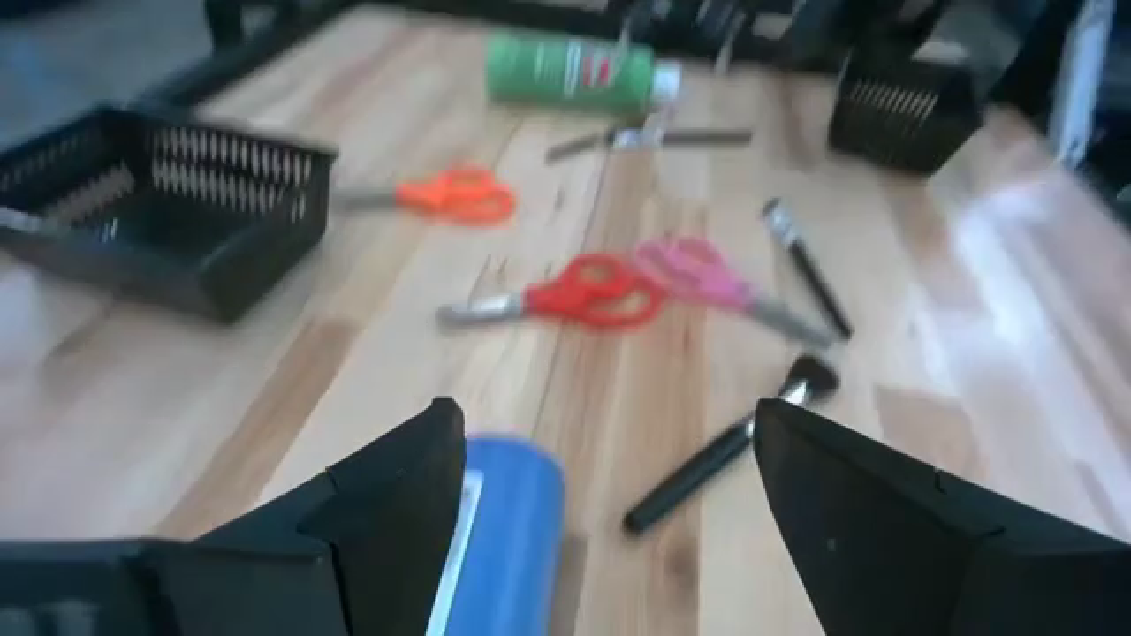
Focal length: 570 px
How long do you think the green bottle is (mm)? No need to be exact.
163 mm.
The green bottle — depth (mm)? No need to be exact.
471 mm.
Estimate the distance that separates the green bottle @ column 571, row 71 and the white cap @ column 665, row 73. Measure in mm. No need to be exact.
81 mm.
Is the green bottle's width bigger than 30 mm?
Yes.
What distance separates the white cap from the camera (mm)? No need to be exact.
486 mm.
